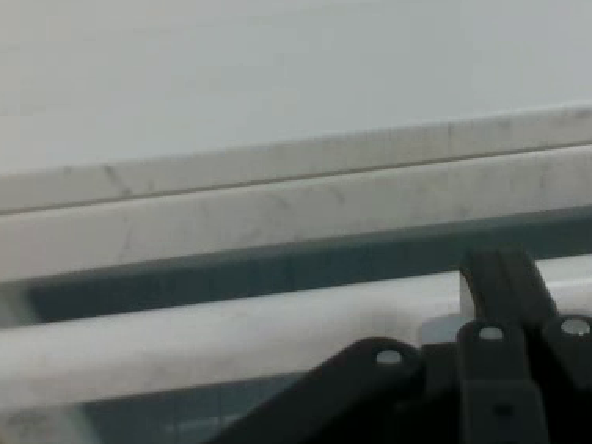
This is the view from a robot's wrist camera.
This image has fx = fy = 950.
The spot at pixel (73, 182) — depth?
10 in

The handle @ (159, 349) — depth?
9 in

The spot at pixel (129, 377) — depth?
10 in

The spot at pixel (0, 303) — depth?
12 in

